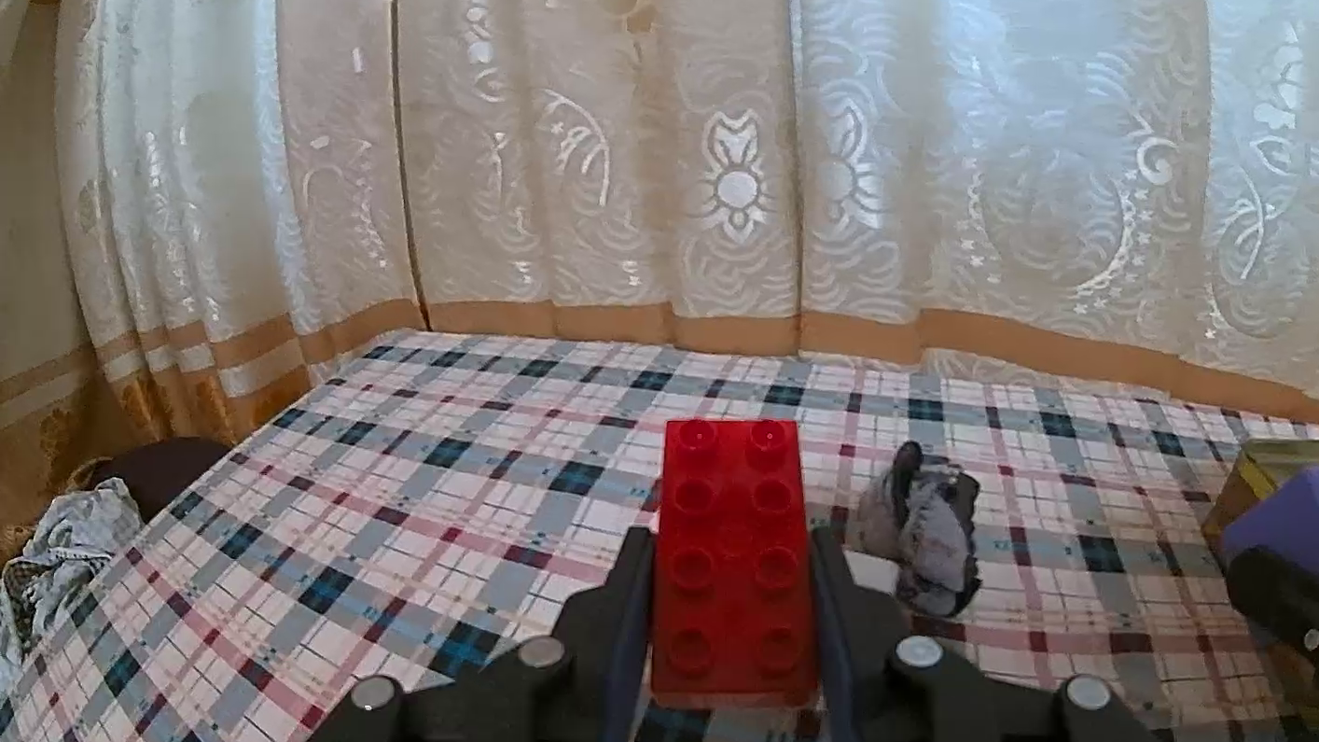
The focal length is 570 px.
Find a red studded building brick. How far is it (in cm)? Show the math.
Pixel: (733, 608)
Edges: (656, 562), (807, 562)
Apparent size = 807 - 656 = 151 px
Physical size: about 2.9 cm
Distance from the camera = focal length * physical size / apparent size = 570 * 2.9 / 151 = 10.9 cm
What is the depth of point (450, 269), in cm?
41.5
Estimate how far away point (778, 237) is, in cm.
34.8
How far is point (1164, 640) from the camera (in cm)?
16.7
